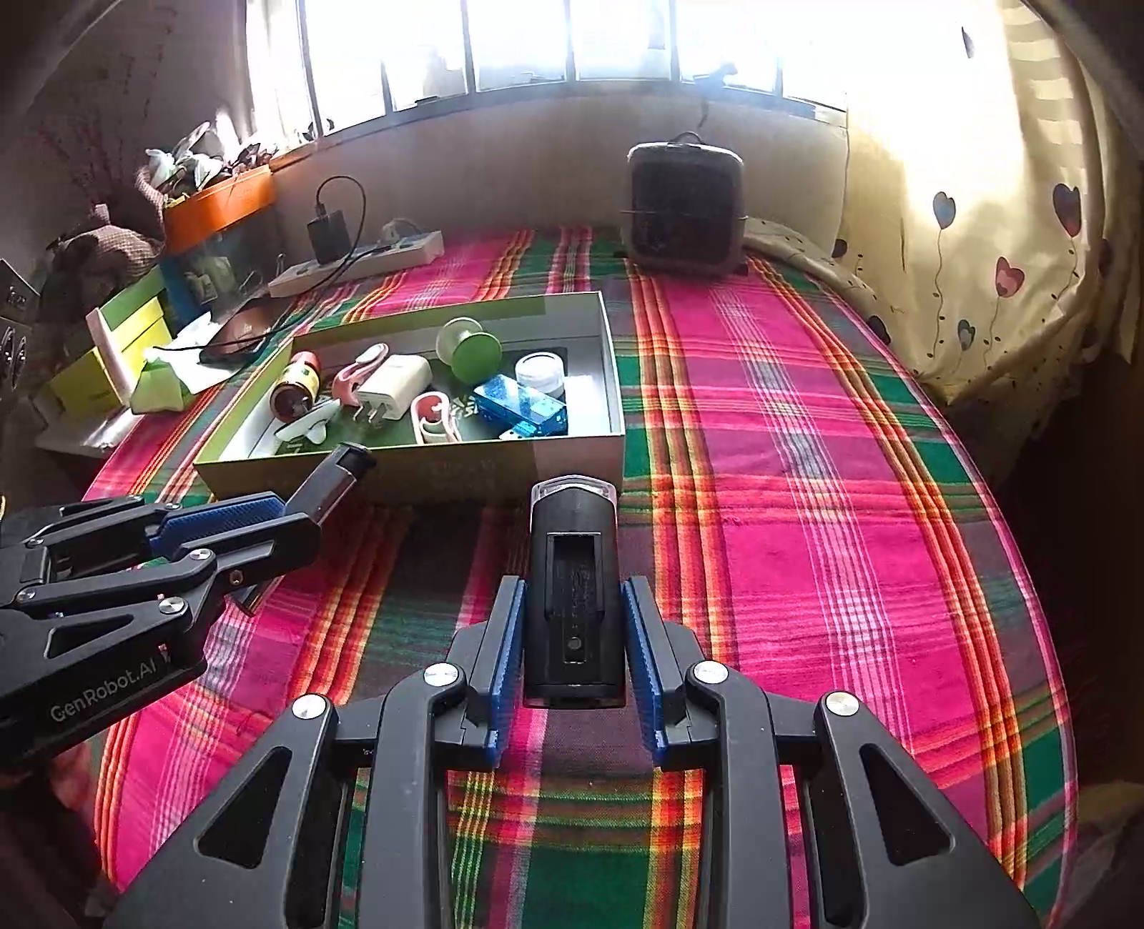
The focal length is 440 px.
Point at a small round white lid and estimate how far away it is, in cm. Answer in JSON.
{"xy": [542, 369], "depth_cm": 24.1}
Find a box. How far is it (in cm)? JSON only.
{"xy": [236, 462], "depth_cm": 18.2}
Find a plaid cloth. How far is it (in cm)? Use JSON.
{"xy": [804, 514], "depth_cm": 18.4}
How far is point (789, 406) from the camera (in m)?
0.239
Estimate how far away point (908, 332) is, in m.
0.383
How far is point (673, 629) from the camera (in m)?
0.093
